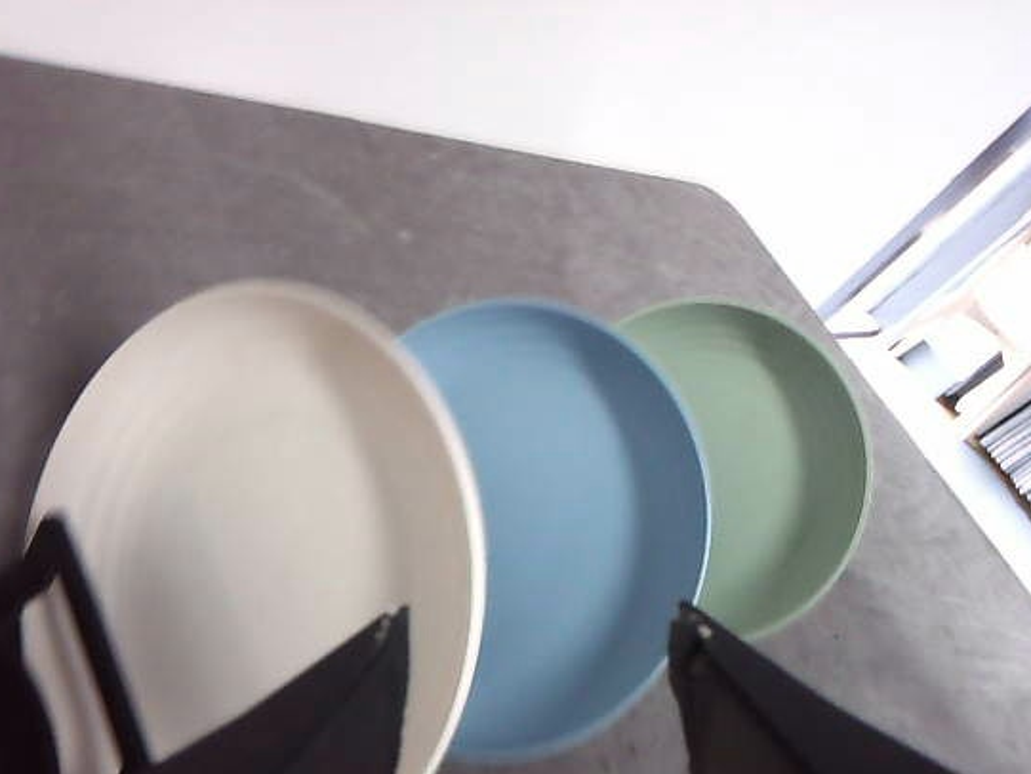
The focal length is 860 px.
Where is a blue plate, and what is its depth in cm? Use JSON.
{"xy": [586, 456], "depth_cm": 39.5}
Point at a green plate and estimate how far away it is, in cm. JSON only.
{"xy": [770, 405], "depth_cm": 50.3}
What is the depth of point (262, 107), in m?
0.658
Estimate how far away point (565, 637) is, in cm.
37.8
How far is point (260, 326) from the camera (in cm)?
31.7
